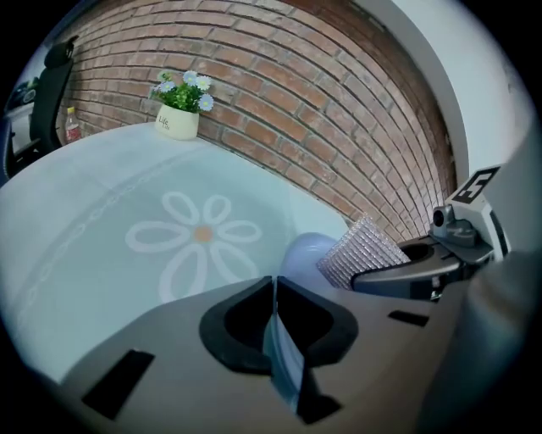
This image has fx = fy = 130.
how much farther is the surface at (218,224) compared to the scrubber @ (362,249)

Estimated 4.7 cm.

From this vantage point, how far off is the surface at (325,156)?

That's 38.6 cm.

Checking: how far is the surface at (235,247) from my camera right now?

It's about 14.6 cm away.

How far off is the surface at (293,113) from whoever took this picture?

Estimated at 31.2 cm.

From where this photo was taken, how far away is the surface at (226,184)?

23.3 cm.

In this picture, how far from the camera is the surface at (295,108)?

Somewhere near 30.4 cm.

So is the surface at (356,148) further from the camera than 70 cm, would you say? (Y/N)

N

